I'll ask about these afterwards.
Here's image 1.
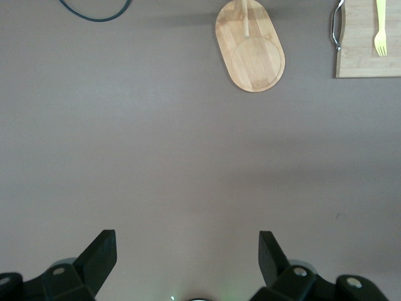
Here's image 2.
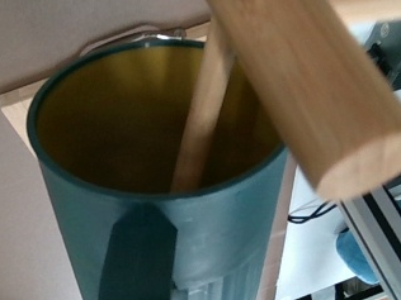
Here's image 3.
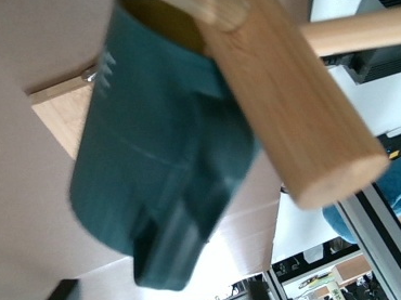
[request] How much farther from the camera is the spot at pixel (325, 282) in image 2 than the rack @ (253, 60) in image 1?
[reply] 100.6 cm
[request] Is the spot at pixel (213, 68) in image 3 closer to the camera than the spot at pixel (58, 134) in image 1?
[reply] yes
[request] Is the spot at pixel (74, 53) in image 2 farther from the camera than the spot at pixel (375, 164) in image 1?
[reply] no
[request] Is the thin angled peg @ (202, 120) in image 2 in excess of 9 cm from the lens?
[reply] yes
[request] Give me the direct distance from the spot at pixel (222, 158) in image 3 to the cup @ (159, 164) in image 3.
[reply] about 2.0 cm
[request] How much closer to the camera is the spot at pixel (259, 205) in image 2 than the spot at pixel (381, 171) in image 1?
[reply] 49.0 cm
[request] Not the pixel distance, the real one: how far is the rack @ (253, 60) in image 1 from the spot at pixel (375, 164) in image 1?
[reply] about 41.6 cm
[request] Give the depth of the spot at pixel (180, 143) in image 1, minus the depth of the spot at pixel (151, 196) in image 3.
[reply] 49.0 cm
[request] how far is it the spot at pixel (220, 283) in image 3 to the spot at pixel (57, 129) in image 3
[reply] about 123.3 cm
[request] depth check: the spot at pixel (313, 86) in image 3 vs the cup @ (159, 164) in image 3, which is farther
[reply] the cup @ (159, 164) in image 3
